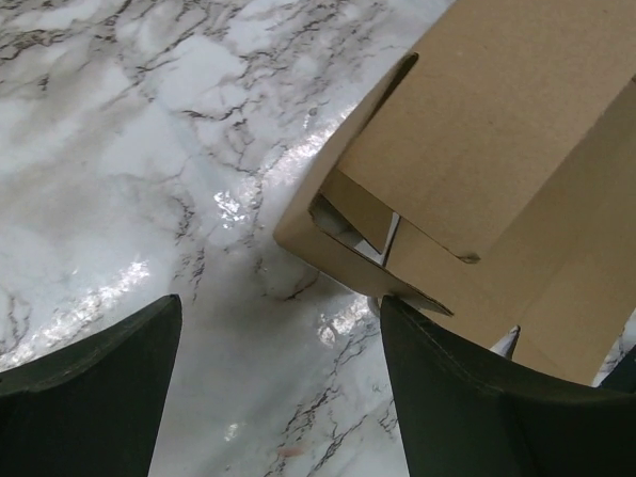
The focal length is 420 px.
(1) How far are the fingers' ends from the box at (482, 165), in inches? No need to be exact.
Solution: 3in.
